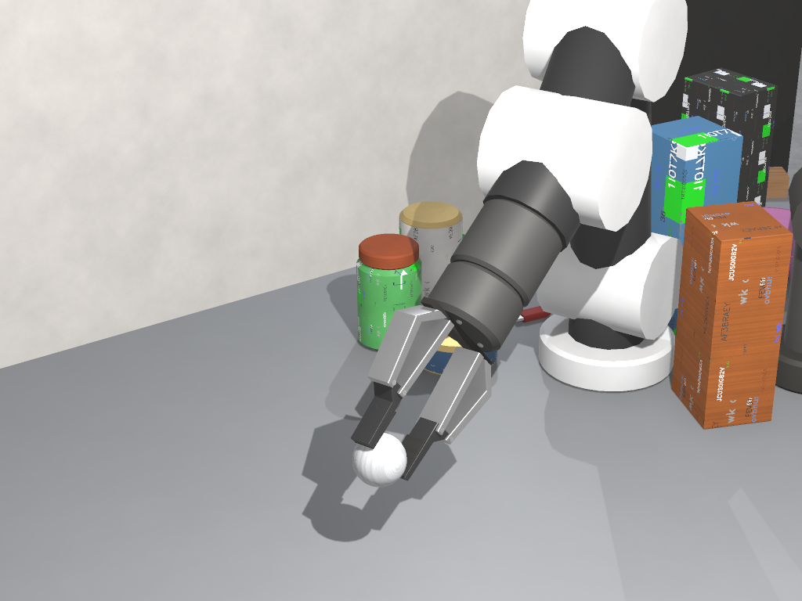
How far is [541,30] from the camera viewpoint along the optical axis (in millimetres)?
1329

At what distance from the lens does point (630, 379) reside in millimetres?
1470

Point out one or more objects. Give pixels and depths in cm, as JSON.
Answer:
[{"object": "plug", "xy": [532, 314], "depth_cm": 161.6}, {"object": "ball", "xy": [380, 462], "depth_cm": 116.4}]

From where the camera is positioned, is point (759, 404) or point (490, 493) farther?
point (759, 404)

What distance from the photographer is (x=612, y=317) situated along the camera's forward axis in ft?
4.77

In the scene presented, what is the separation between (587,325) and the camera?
1483 millimetres

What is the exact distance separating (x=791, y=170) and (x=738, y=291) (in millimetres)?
2539

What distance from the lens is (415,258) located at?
1524 millimetres

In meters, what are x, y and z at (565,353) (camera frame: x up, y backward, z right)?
(-0.052, -1.481, 0.161)

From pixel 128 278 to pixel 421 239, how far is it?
540 mm

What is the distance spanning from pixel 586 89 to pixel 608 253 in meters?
0.22

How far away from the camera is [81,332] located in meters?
1.94

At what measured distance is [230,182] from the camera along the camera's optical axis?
1983 mm

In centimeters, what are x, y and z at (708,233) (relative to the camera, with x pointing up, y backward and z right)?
(6.0, -135.7, 27.5)

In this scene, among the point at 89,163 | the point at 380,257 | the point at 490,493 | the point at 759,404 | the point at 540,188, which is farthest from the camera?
the point at 89,163

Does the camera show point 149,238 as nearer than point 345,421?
No

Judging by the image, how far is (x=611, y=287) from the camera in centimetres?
144.0

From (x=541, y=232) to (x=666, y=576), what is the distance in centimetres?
29.2
